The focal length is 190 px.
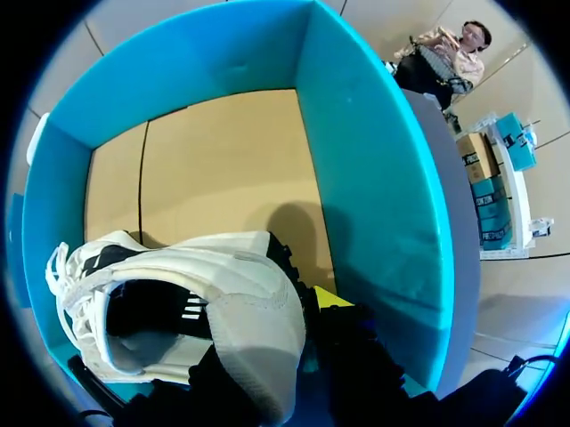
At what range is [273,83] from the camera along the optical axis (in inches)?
7.46

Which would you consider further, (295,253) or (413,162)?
(295,253)

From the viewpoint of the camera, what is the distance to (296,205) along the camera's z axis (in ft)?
0.619

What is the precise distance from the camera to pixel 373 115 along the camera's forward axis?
0.079 metres

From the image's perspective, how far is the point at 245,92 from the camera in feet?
0.636

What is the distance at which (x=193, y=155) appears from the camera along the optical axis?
0.179m

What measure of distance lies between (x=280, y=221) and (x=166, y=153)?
16.1 centimetres

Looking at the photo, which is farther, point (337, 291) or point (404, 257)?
point (337, 291)

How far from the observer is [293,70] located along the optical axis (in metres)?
0.173

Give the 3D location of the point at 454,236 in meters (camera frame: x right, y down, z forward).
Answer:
(0.253, 0.028, 0.224)

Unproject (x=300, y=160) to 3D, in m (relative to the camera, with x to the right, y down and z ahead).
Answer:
(0.003, -0.063, 0.195)

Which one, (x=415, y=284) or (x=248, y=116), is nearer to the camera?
(x=415, y=284)

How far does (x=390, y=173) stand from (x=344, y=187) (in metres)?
0.056

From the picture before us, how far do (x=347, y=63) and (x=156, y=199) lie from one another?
0.726ft

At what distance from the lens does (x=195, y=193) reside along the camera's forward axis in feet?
0.576

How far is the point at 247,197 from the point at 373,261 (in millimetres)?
132

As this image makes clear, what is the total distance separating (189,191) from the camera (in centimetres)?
17.5

